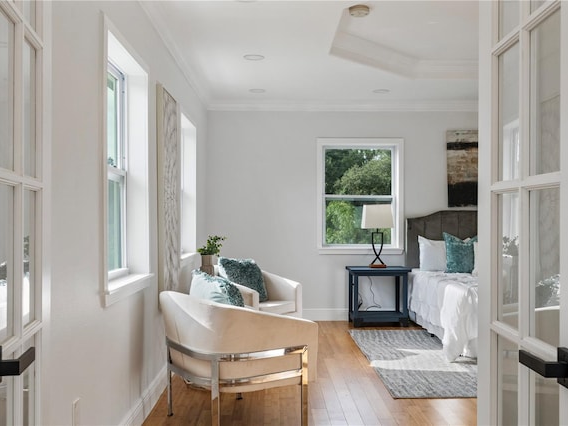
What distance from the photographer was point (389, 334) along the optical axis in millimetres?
5982

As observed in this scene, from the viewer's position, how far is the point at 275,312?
4922mm

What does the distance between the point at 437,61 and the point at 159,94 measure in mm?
2901

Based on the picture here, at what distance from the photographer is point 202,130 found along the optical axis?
632cm

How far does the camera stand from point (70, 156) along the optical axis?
2280 mm

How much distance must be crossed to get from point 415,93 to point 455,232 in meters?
1.71

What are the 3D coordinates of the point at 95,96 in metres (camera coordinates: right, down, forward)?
(-0.87, -0.54, 2.64)

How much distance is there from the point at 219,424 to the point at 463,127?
4977mm

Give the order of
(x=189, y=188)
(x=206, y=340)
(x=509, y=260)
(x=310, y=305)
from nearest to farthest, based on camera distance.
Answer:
1. (x=509, y=260)
2. (x=206, y=340)
3. (x=189, y=188)
4. (x=310, y=305)

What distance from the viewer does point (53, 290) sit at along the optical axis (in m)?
2.05

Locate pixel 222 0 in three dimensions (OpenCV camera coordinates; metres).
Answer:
(-0.39, -1.33, 3.57)

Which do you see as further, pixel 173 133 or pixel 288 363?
pixel 173 133

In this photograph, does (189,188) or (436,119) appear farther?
(436,119)

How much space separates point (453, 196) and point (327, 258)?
1.68 meters

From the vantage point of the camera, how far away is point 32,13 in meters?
1.30

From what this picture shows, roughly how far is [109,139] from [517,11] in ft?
8.59

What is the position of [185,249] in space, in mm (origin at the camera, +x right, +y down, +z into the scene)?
(-956, 355, 5525)

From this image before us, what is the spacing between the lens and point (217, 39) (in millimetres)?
4393

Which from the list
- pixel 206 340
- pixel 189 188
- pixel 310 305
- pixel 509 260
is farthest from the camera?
pixel 310 305

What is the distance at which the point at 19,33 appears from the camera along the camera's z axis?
3.91 feet

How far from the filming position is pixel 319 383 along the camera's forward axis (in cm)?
423

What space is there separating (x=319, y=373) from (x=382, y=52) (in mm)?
2833

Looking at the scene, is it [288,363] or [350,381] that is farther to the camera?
[350,381]
